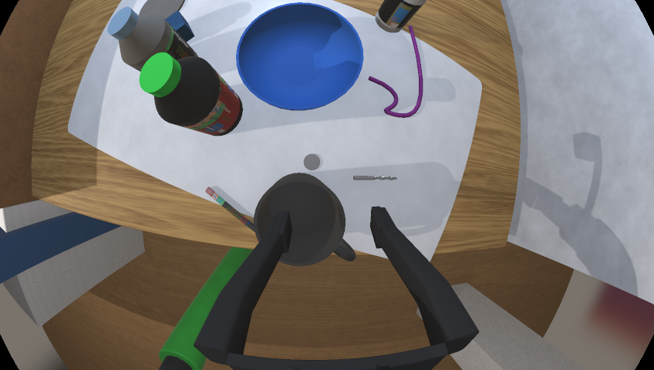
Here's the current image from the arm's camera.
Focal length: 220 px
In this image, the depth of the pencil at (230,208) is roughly 25 centimeters.
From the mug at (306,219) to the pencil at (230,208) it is 10 centimeters.
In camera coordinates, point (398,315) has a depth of 136 centimeters.
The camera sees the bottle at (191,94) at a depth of 14 centimeters.
